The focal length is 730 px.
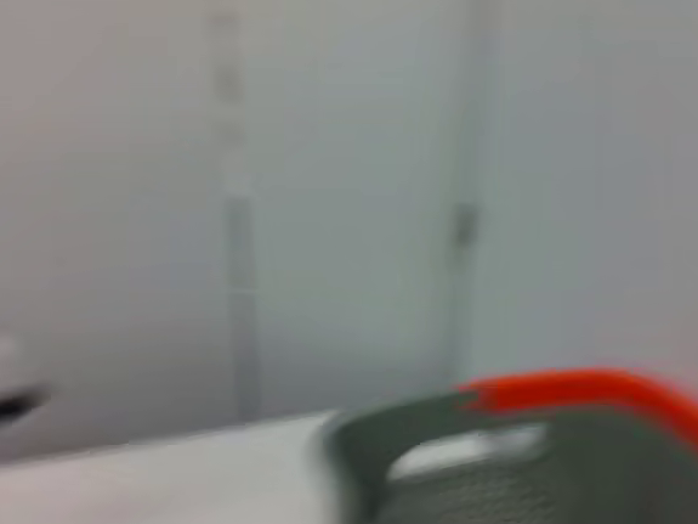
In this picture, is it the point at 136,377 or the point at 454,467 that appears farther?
the point at 136,377

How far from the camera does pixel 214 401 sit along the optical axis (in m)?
0.817

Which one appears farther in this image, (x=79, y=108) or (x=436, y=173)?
(x=436, y=173)

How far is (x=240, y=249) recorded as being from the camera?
74.9 centimetres

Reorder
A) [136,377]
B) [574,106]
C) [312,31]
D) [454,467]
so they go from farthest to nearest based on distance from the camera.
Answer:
[136,377], [312,31], [574,106], [454,467]

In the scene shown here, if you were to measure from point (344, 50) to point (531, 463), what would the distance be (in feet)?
1.340

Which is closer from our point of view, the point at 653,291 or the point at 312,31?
the point at 653,291

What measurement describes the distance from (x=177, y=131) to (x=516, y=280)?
0.344 meters

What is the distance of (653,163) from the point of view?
516 mm

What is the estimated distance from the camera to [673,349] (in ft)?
1.713

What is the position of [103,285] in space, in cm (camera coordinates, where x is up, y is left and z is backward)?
(-2.3, 23.9, -72.9)

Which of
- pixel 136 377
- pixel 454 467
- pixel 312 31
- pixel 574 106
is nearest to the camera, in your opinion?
pixel 454 467

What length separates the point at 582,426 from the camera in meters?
0.499

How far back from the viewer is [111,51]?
64.1cm

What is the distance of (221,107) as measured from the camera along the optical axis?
68.4 centimetres

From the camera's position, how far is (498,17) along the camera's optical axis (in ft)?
2.167

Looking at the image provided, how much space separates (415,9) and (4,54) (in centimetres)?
36.1

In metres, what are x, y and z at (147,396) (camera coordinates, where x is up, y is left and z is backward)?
(-0.144, 0.215, -0.792)

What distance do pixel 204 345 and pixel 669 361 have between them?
465 millimetres

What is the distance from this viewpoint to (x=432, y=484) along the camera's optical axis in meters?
0.476

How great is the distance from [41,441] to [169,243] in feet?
0.832

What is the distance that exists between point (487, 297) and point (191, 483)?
33.4cm

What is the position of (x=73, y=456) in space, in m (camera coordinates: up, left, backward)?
(-0.177, 0.250, -0.678)
